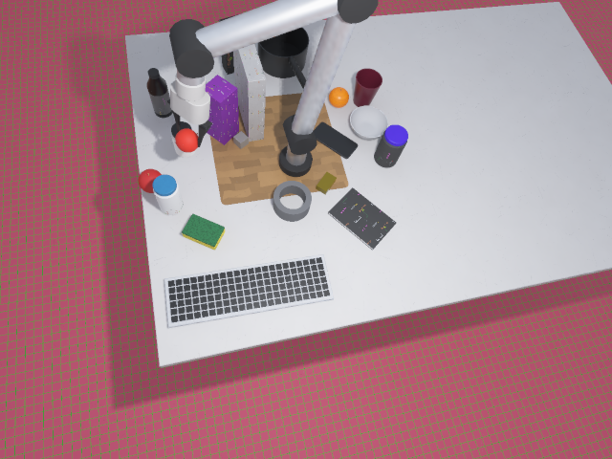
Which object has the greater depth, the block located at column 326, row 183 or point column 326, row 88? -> the block located at column 326, row 183
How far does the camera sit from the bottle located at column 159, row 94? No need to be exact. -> 1.3 metres
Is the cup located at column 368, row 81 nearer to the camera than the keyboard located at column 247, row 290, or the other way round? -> the keyboard
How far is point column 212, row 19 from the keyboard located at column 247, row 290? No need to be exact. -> 2.0 metres
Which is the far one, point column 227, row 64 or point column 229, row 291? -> point column 227, row 64
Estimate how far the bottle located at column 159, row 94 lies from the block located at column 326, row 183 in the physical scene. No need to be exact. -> 0.6 metres
